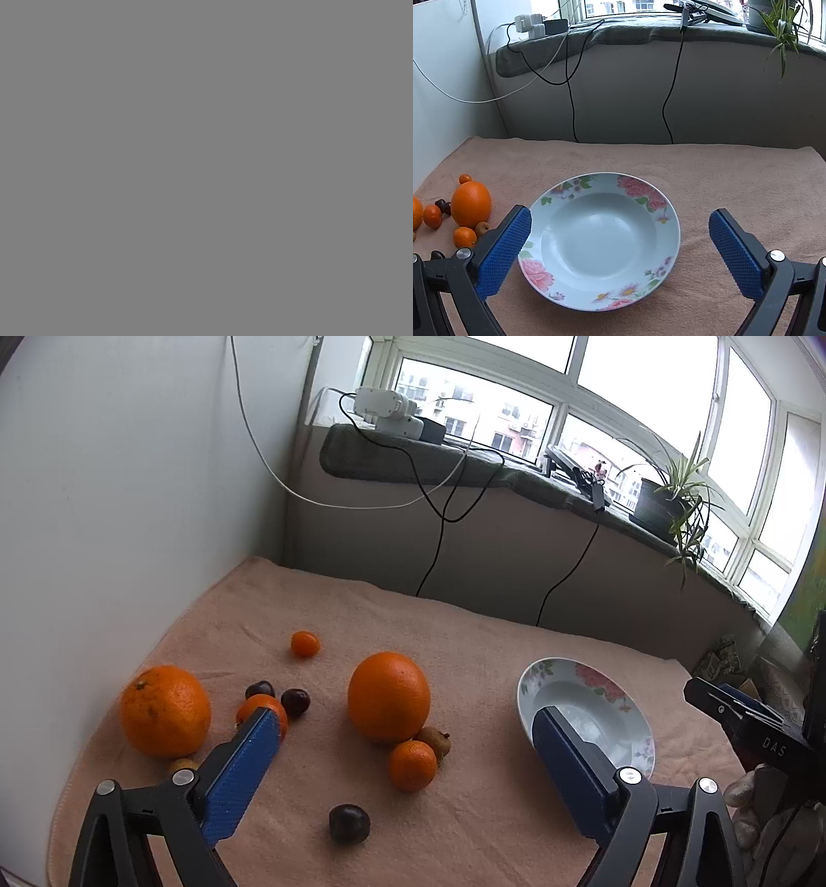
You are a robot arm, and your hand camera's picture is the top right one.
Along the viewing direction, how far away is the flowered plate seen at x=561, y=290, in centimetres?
Roughly 18.0 cm from the viewpoint.
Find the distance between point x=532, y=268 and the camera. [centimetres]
19.7 cm, roughly.
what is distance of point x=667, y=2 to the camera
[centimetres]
Its depth is about 90.4 cm.
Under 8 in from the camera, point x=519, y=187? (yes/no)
no
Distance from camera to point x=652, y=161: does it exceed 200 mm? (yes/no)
yes
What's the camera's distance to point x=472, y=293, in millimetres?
Depth: 47 mm.
